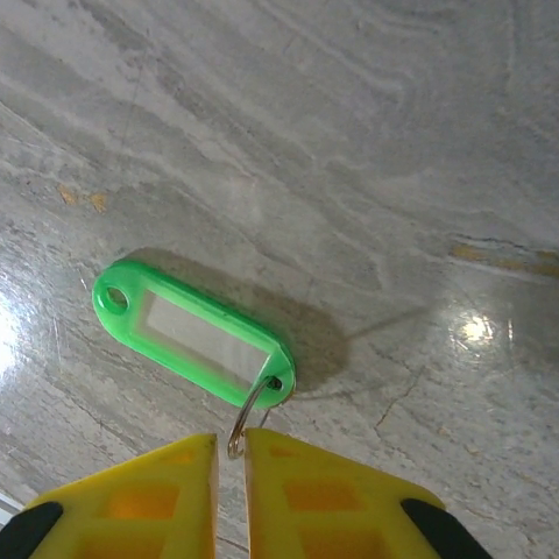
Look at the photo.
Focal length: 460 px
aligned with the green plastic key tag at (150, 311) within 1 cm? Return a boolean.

False

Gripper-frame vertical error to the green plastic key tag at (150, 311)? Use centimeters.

up: 2.2

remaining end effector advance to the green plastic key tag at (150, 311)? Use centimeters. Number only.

2.1

